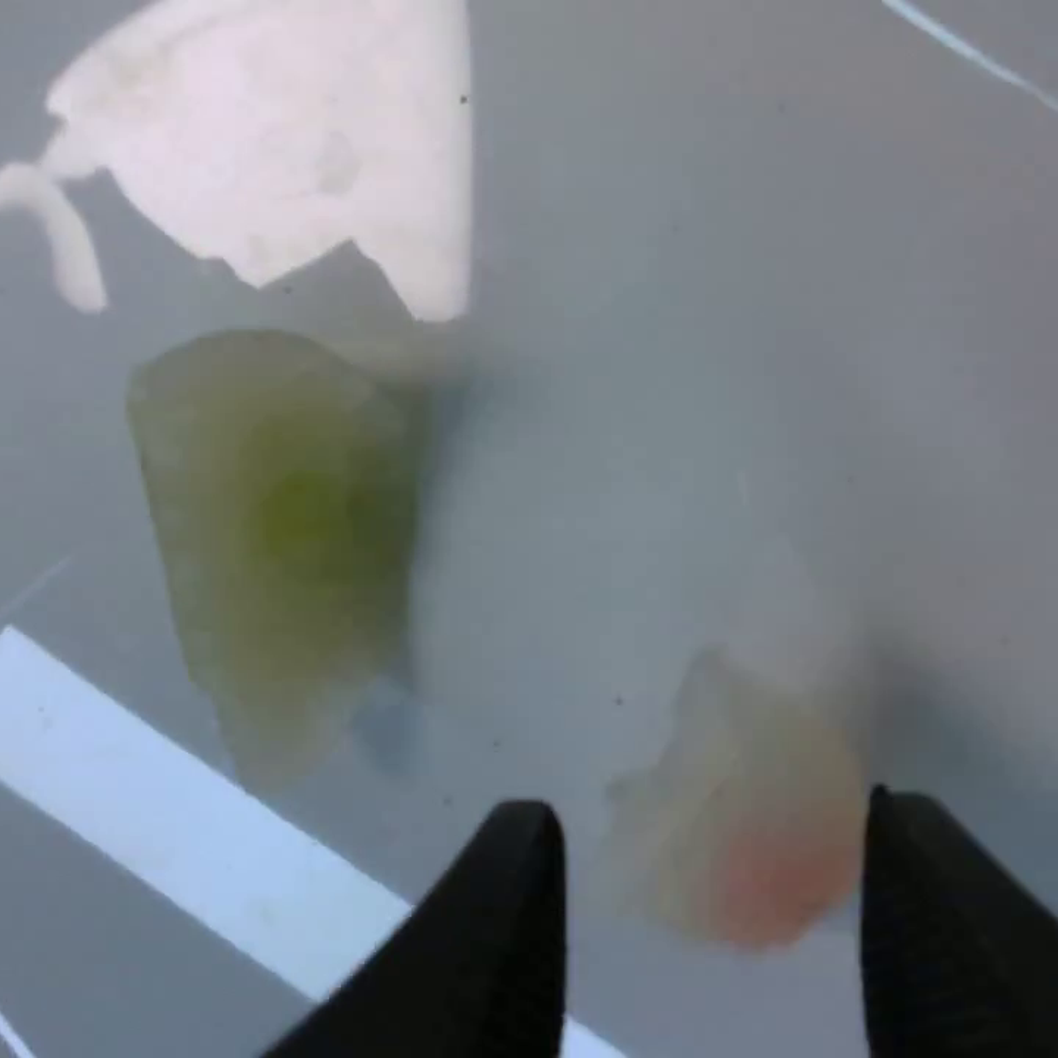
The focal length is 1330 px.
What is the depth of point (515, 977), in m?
0.09
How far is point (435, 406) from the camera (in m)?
0.17
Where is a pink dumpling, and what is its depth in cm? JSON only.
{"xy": [744, 823], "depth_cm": 17.6}
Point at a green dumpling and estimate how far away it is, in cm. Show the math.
Position in the image: (282, 529)
Edges: (253, 331), (341, 724)
Size in pixels = √((341 − 253)² + (724 − 331)²) = 403 px
Real size ≈ 5.5 cm
Depth = focal length × real size / size in pixels = 1330 × 5.5 / 403 = 18.2 cm
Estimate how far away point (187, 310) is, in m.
0.18
